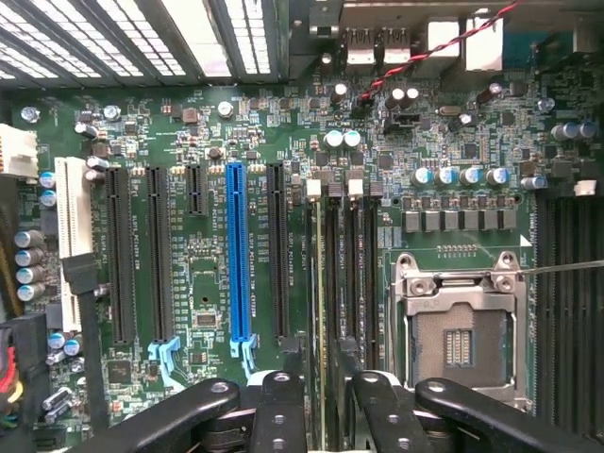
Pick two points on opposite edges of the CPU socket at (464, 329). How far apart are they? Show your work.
Physical size ≈ 7.5 cm
Edge pixels: (392, 329), (526, 329)
Size in pixels = 526 - 392 = 134 px
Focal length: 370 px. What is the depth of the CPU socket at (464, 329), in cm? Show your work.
Depth = focal length * physical size / size in pixels = 370 * 7.5 / 134 = 20.7 cm
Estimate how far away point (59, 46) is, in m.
0.149
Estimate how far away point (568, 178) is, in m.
0.199
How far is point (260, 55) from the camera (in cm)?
16.3
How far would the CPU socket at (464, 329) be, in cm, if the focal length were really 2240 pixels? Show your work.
Depth = focal length * physical size / size in pixels = 2240 * 7.5 / 134 = 125.4 cm
